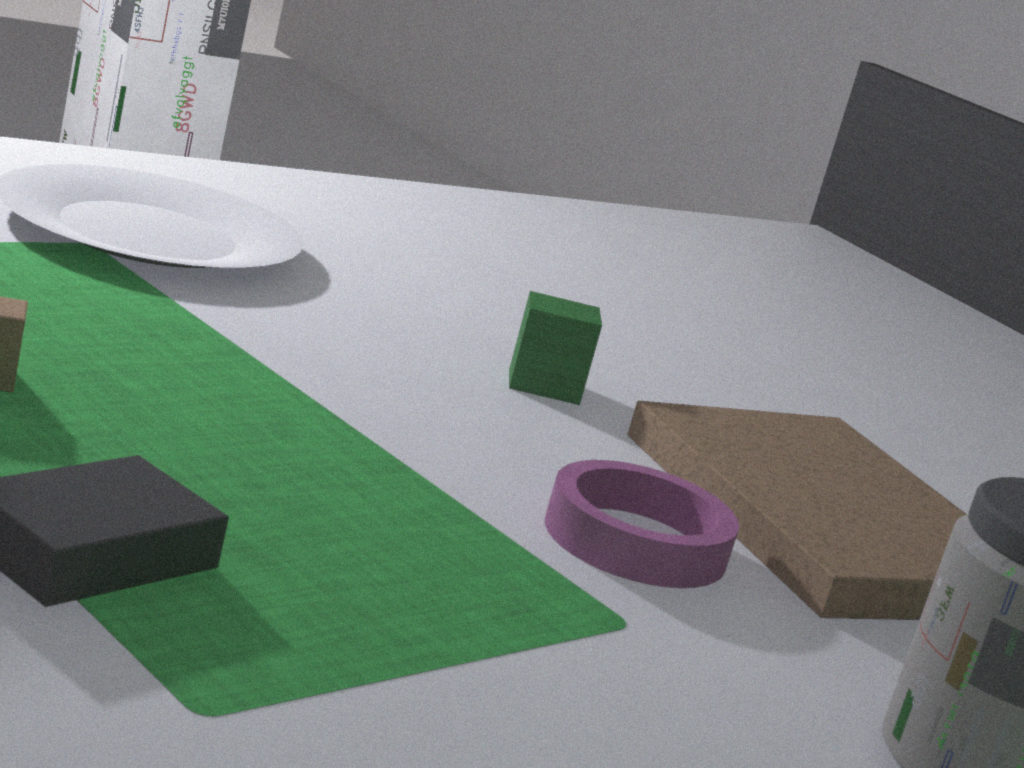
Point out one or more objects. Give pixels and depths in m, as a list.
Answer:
- box (103, 529): 0.720 m
- plate (149, 216): 1.226 m

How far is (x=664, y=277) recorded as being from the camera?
4.729ft

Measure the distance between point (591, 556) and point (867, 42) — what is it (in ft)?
10.093

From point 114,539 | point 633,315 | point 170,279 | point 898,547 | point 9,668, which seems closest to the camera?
point 9,668

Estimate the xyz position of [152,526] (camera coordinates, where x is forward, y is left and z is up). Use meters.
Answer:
(0.734, 0.150, -0.059)

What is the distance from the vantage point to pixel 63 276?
1.077 metres

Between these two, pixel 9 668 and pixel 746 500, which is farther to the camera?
pixel 746 500

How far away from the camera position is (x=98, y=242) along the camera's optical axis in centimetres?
112.0

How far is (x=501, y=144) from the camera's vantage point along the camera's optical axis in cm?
482.0

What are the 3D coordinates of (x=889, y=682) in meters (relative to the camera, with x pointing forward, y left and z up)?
(0.833, -0.178, -0.141)

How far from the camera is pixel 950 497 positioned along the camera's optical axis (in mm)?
1105

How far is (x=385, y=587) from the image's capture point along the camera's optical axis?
79.4 cm

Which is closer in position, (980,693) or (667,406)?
(980,693)

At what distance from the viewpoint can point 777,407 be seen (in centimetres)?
119.0

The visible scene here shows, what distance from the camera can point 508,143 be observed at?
4793 millimetres

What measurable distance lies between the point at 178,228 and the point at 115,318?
19.8 centimetres

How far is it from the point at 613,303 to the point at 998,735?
0.659 m

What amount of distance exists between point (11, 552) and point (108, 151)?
71.9cm
